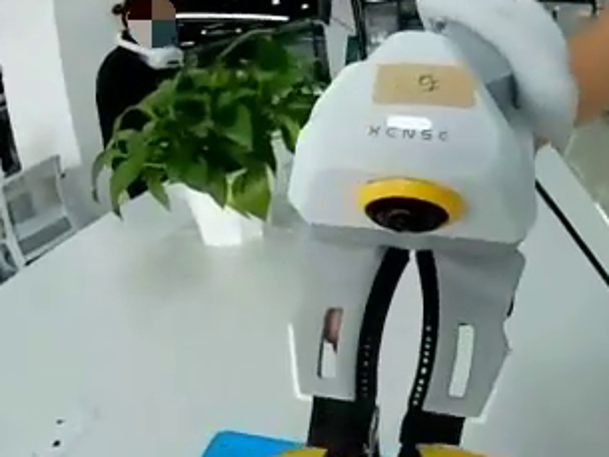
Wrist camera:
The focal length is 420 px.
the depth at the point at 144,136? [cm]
about 59.4 cm
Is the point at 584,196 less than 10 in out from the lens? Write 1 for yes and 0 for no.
0
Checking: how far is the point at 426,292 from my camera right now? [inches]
about 5.9 in
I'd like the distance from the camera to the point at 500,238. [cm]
about 12.0 cm
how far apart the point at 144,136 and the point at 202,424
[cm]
about 42.5 cm
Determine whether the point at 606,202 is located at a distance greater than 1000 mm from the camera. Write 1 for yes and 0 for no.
1
